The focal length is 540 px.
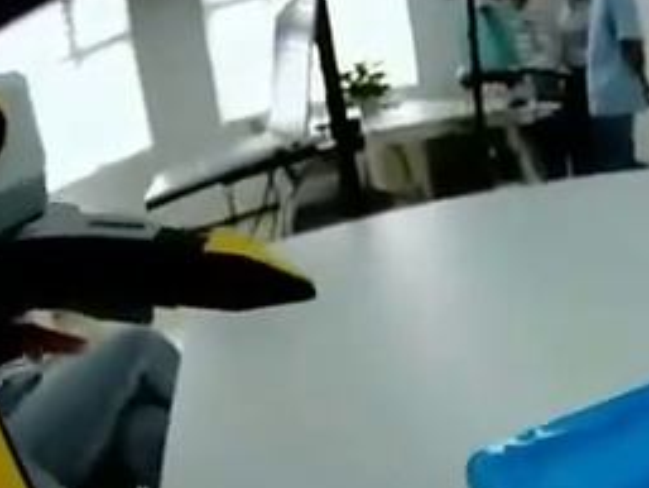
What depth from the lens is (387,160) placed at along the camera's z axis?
2.99 meters

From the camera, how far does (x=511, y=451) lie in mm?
173

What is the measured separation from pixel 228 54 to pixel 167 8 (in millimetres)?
691

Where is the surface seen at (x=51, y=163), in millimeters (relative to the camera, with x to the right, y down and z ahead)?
(-2374, -819, 4184)

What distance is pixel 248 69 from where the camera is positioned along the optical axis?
4150 mm

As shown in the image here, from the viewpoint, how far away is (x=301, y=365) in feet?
1.25

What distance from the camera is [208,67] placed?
4.13 metres

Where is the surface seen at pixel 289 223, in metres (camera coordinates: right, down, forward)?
(-0.139, -0.081, 2.091)

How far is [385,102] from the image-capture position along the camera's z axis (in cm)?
314.0

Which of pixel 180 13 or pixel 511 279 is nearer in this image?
pixel 511 279

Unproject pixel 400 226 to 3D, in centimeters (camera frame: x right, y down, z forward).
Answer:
(9.2, -2.2, 66.0)

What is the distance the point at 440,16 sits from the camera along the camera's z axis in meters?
4.07

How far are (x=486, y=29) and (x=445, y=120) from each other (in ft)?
1.44

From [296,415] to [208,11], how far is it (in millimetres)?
4323

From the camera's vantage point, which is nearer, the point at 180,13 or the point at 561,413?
the point at 561,413

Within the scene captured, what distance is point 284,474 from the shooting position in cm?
27.1

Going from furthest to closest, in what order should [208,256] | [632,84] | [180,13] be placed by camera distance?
[180,13], [632,84], [208,256]

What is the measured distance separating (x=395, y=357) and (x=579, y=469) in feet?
0.61

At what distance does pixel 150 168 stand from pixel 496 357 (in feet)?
14.23

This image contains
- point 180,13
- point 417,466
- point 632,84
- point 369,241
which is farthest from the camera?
point 180,13

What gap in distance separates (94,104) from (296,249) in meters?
4.14

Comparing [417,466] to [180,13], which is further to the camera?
[180,13]

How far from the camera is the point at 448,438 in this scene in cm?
26.4
